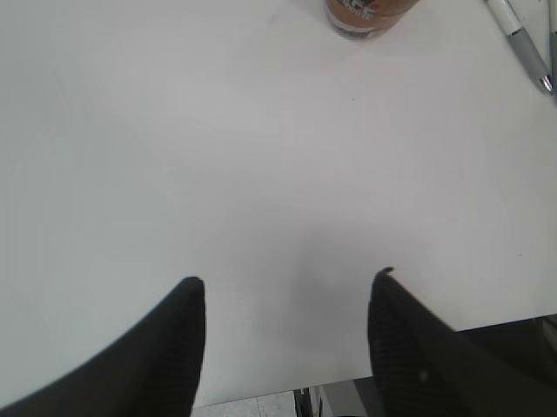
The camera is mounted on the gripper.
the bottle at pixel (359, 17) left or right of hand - right
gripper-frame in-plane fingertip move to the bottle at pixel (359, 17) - right by 0.047 meters, up by 0.079 meters
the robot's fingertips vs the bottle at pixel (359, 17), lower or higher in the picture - lower
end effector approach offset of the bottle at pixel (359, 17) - 0.196 meters
